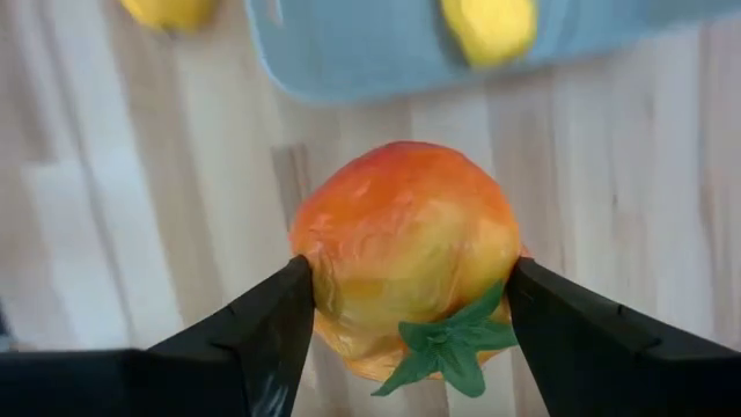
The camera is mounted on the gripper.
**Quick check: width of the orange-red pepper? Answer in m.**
About 0.053 m.

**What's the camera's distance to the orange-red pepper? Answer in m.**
About 0.095 m.

